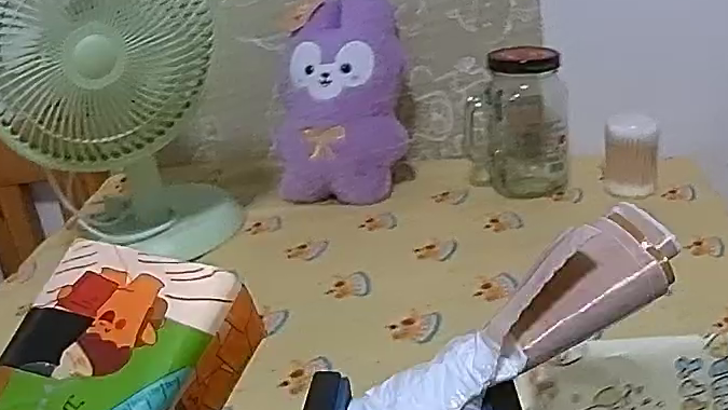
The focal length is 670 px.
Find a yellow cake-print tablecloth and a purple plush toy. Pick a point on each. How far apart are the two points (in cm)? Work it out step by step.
Yellow cake-print tablecloth: pixel (415, 283), depth ≈ 53.0 cm
Purple plush toy: pixel (337, 101), depth ≈ 65.2 cm
Gap across the image ≈ 18.6 cm
Depth gap = 65.2 - 53.0 = 12.2 cm
Distance = sqrt(gap across the image^2 + depth gap^2) = sqrt(18.6^2 + 12.2^2) = 22.2 cm
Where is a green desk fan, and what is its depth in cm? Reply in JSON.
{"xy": [97, 89], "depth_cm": 47.5}
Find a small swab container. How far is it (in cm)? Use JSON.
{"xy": [633, 159], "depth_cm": 62.8}
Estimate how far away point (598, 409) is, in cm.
27.9
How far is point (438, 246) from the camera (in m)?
0.584
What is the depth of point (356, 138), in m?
0.657
